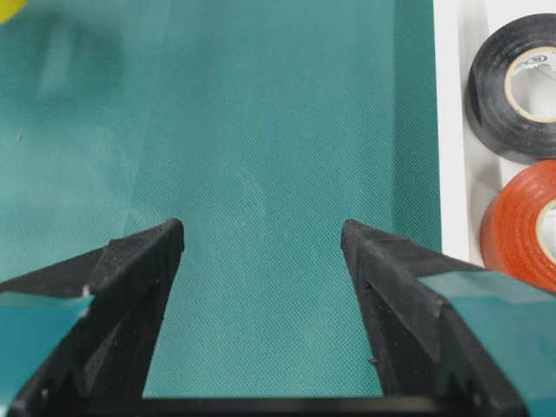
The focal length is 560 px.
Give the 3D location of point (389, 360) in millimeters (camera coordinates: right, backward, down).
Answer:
(25, -121, 31)

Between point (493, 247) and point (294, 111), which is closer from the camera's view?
point (493, 247)

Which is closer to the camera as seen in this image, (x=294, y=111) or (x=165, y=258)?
(x=165, y=258)

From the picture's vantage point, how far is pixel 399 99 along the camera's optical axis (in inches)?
11.70

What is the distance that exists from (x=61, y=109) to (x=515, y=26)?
0.763 ft

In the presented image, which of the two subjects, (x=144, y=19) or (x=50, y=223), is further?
(x=144, y=19)

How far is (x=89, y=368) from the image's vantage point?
0.12 metres

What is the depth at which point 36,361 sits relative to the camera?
0.253ft

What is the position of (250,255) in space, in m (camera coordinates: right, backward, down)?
(-0.011, -0.267, 0.019)

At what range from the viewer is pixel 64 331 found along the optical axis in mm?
81

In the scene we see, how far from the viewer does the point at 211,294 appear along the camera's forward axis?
261mm

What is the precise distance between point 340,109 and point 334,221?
0.06m

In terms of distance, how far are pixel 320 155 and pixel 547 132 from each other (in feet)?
0.35

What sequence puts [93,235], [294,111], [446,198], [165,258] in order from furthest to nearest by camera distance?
1. [294,111]
2. [93,235]
3. [446,198]
4. [165,258]

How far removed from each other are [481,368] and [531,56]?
23.6 cm

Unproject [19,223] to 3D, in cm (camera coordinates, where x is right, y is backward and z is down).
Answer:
(-12.4, -27.4, 0.4)

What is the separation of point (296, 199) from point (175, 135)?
72 mm

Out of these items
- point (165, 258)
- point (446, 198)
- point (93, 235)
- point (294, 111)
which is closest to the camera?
point (165, 258)

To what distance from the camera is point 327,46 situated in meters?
0.31

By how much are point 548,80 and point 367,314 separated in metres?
0.23

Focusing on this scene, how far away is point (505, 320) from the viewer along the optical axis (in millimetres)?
84

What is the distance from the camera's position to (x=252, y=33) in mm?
314

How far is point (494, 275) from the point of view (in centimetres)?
10.3
